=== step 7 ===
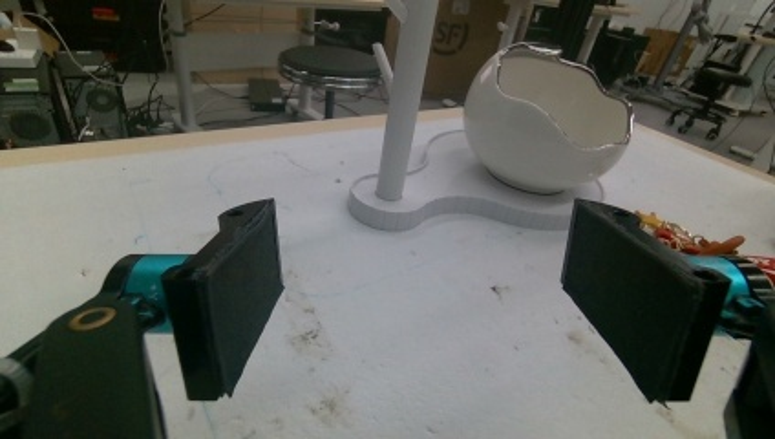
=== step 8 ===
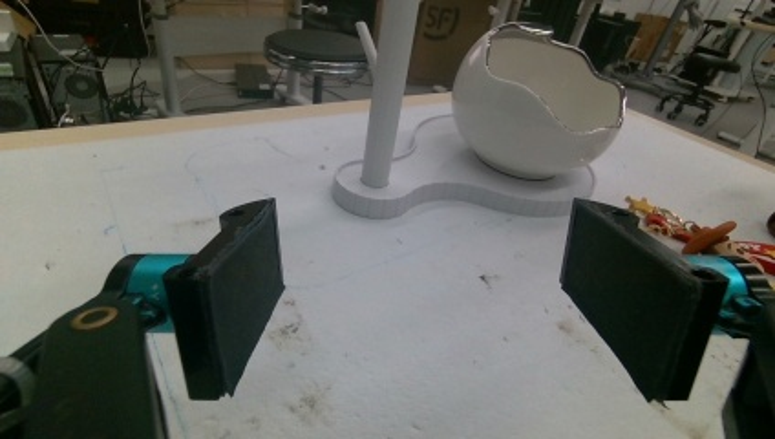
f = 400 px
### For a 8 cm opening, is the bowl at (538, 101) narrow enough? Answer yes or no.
No.

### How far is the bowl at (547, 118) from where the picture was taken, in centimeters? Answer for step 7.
27.5 cm.

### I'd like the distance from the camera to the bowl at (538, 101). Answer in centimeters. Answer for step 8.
26.6 cm.

